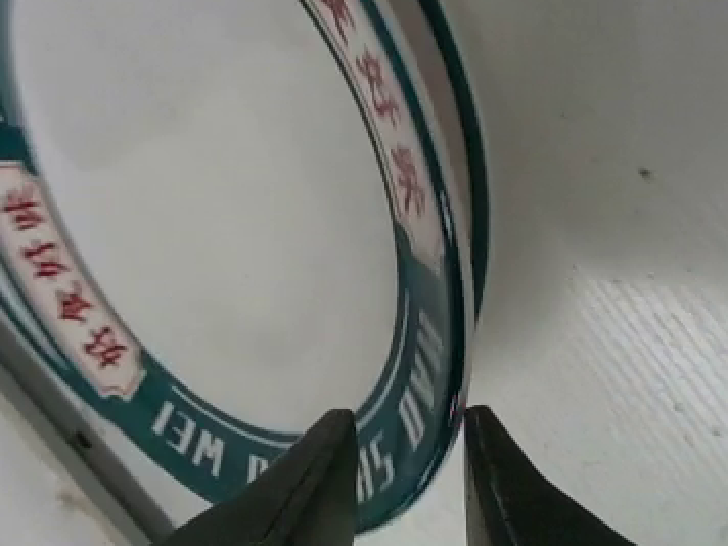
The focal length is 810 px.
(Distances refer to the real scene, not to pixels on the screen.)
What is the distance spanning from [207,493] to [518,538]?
0.161 metres

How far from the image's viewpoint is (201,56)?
190 millimetres

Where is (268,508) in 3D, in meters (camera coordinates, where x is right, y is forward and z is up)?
(-0.011, 0.095, -0.028)

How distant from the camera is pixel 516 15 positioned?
15.8cm

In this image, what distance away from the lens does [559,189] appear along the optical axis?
0.545 ft

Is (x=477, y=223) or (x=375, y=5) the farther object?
(x=477, y=223)

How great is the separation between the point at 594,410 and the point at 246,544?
4.61 inches

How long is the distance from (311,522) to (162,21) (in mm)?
133

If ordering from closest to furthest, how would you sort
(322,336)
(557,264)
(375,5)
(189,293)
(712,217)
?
(375,5), (712,217), (557,264), (322,336), (189,293)

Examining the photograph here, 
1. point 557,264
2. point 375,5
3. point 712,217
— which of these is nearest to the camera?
point 375,5

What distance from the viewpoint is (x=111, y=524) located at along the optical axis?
31.0cm

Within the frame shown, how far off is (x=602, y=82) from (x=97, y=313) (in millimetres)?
160

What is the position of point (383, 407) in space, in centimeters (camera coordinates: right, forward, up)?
(0.5, 18.4, -3.1)

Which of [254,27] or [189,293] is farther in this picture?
[189,293]

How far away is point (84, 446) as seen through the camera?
30.8cm

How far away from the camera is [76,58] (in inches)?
8.28

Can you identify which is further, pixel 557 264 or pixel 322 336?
pixel 322 336

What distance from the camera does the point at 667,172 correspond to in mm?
153

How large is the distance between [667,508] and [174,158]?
5.73 inches

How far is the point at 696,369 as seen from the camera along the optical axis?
0.164 meters

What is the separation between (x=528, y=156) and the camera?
167 mm

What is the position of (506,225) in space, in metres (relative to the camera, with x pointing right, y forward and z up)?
(0.031, 0.176, 0.010)

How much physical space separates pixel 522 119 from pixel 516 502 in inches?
3.69
